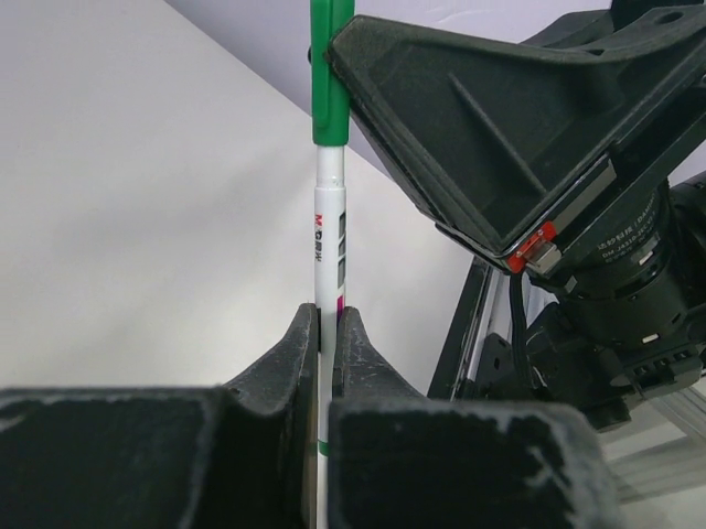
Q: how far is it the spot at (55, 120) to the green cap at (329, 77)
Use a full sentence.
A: From the spot at (55, 120) to the green cap at (329, 77) it is 37.4 centimeters.
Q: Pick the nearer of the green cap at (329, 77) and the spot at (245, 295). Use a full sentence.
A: Comparing the green cap at (329, 77) with the spot at (245, 295), the nearer to the camera is the green cap at (329, 77).
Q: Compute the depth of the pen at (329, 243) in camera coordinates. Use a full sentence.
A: The estimated depth of the pen at (329, 243) from the camera is 13.4 centimeters.
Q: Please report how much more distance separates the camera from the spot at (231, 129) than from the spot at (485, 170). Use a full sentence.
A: The depth of the spot at (231, 129) exceeds that of the spot at (485, 170) by 36.3 centimeters.
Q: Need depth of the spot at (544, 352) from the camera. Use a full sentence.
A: The spot at (544, 352) sits 34.0 centimeters from the camera.
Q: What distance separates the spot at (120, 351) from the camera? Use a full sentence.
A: Measured from the camera, the spot at (120, 351) is 29.1 centimeters away.
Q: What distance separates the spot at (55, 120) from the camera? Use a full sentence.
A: Relative to the camera, the spot at (55, 120) sits at a depth of 37.9 centimeters.
